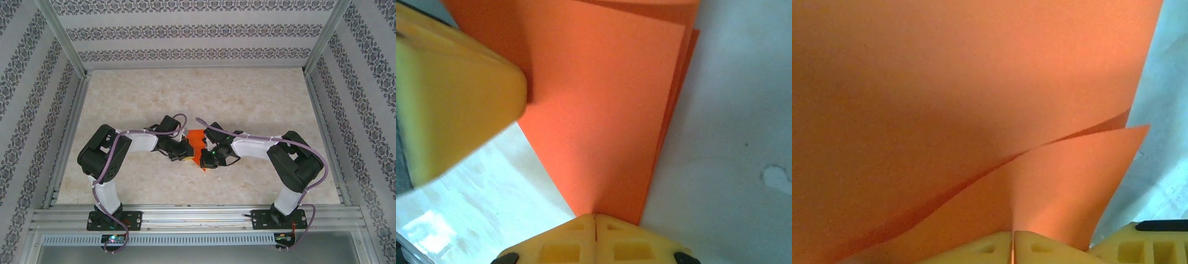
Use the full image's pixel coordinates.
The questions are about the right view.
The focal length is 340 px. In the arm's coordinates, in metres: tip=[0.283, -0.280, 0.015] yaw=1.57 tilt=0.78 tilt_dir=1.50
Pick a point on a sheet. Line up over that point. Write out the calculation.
Sheet: pixel (955, 46)
Going straight down, the gripper lands at: (1005, 242)
Error right in the picture ≈ -0.013 m
Error up in the picture ≈ 0.059 m
Picture right, in the arm's axes = (cos(yaw), sin(yaw)) = (cos(1.57), sin(1.57)) = (0.001, 1.000)
Picture up, in the arm's axes = (-sin(yaw), cos(yaw)) = (-1.000, 0.001)
Move = error right × picture right + error up × picture up = -0.013 × (0.001, 1.000) + 0.059 × (-1.000, 0.001) = (-0.059, -0.013) m
Goal = tip + move = (0.283, -0.280) + (-0.059, -0.013) = (0.224, -0.293) m
Length of the move = √((-0.059)² + (-0.013)²) = 0.060 m
Lined up before moving (within 0.02 m)? 0.060 ≥ 0.02, so no
